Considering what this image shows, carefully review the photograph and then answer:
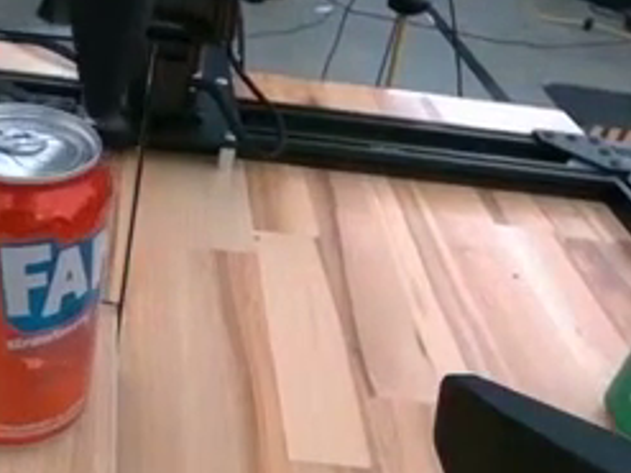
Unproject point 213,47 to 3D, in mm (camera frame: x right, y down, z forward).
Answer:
(-82, -149, 657)

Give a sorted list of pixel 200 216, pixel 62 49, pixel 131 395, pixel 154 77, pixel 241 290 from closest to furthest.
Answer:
pixel 131 395 → pixel 241 290 → pixel 200 216 → pixel 154 77 → pixel 62 49

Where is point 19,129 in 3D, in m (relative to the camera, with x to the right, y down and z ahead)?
(-0.102, -0.038, 0.274)

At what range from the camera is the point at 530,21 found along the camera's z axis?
164.59 inches

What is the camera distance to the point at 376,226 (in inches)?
24.31

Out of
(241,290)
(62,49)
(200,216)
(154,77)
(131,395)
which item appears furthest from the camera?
(62,49)

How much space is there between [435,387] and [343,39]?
294.7cm

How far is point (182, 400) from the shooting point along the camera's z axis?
1.374 feet

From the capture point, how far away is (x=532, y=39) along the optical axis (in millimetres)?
3915

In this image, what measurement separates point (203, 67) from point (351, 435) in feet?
1.104

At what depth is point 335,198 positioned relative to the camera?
63.7cm

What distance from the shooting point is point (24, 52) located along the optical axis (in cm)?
73.6

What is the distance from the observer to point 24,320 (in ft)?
0.897

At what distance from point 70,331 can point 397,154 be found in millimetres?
435

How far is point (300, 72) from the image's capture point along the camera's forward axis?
117.34 inches

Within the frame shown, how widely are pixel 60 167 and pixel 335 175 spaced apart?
1.382 ft

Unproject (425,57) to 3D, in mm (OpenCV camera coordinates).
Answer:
(403, -697, 3445)

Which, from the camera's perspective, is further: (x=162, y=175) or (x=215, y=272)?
(x=162, y=175)

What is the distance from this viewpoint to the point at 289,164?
665 millimetres

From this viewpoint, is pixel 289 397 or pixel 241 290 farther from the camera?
pixel 241 290

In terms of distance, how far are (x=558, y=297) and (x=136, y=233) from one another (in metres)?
0.278

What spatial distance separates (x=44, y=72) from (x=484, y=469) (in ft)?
2.215
